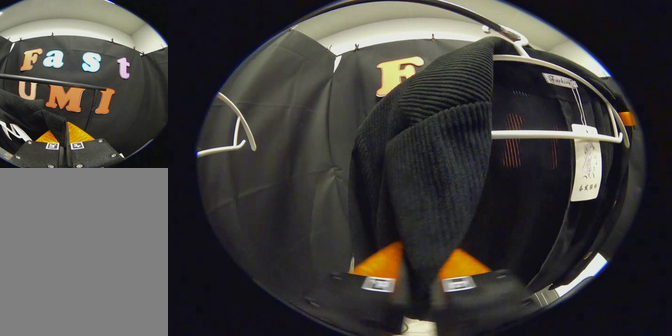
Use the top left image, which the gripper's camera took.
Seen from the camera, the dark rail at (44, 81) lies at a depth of 20.1 centimeters.
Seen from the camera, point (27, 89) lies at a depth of 67.9 centimeters.
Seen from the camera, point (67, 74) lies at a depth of 73.7 centimeters.
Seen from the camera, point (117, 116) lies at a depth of 76.5 centimeters.
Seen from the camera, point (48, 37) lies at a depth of 78.2 centimeters.
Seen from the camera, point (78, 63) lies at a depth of 76.3 centimeters.
